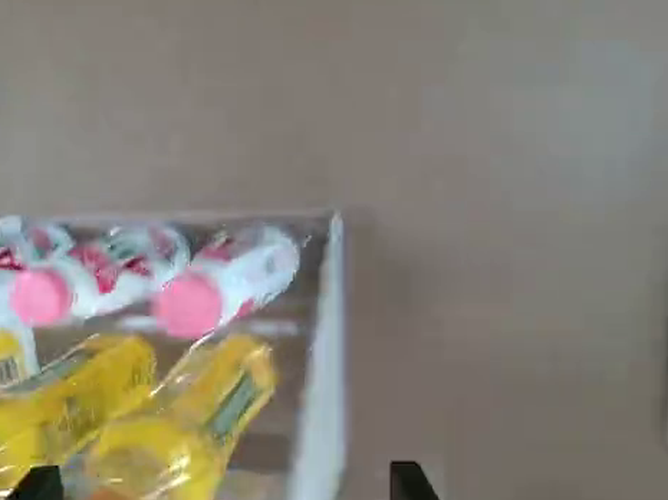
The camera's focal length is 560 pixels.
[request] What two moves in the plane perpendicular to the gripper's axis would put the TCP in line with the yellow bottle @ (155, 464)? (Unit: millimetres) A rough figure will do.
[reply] In the end effector's frame, pointing the fingers straight at the yellow bottle @ (155, 464) calls for a shift of 44 mm left and 53 mm down.
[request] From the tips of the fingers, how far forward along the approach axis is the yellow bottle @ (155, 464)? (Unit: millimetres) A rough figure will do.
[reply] It's 111 mm.
